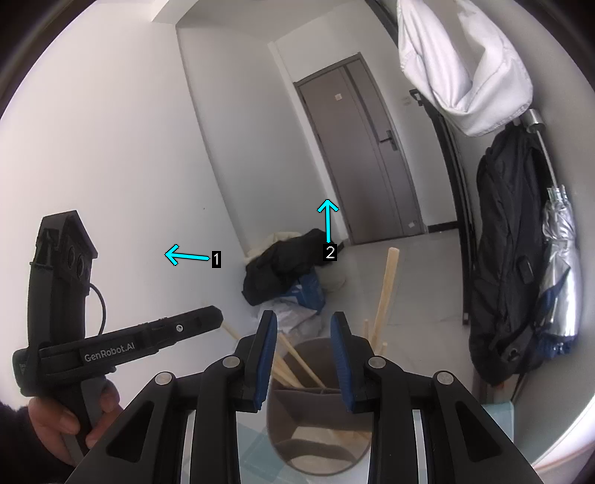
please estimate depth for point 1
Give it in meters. around 0.93 meters
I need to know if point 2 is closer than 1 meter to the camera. no
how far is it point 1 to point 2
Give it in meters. around 1.80 meters
